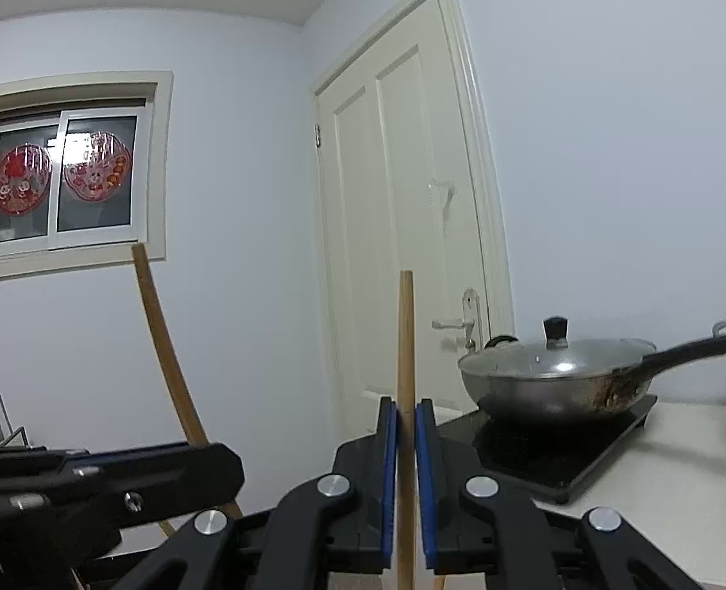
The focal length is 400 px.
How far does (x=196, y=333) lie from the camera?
1458 millimetres

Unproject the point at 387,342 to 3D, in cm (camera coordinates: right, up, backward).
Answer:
(8.4, -16.3, -135.0)

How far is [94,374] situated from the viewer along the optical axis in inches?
48.53

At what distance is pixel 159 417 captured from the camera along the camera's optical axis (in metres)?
1.345

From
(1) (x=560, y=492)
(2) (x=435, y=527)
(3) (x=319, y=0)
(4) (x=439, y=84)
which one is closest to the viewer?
(2) (x=435, y=527)

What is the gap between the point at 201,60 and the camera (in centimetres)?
150.9

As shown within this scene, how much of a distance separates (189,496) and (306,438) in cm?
166.4

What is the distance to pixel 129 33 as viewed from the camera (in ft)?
4.333

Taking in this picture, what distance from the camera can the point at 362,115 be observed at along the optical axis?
138.8 cm

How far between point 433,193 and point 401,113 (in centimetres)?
32.3

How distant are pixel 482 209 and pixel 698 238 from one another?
535mm

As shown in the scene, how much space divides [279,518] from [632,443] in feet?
1.940

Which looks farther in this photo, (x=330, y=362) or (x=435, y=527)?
(x=330, y=362)

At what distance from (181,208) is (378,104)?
0.862 m

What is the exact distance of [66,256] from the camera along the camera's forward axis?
4.026 feet

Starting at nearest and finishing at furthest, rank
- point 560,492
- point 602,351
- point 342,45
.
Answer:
point 560,492
point 602,351
point 342,45

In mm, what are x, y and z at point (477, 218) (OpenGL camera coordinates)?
(288, 197, -967)

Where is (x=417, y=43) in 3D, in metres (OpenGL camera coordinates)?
(0.157, 0.816, -1.092)

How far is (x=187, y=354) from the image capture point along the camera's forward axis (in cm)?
143.1

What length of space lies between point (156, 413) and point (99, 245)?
706mm

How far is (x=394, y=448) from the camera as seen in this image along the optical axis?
0.311 ft
